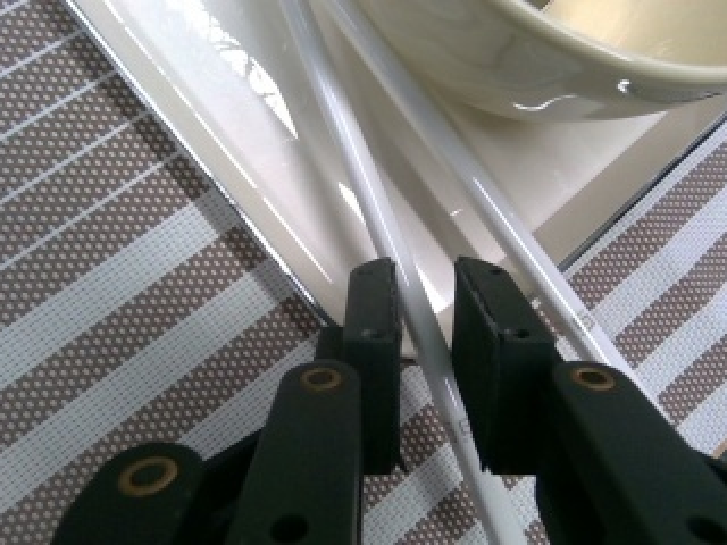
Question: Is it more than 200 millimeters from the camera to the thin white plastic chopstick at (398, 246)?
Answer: Nope

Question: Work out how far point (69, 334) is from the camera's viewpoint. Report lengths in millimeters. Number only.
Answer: 118

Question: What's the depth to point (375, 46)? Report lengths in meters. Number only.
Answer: 0.109

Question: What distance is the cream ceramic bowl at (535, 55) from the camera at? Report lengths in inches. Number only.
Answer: 3.1

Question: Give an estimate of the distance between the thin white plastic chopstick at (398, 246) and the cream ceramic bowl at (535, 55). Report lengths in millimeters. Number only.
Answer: 41

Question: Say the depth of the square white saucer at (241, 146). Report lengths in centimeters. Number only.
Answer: 12.7

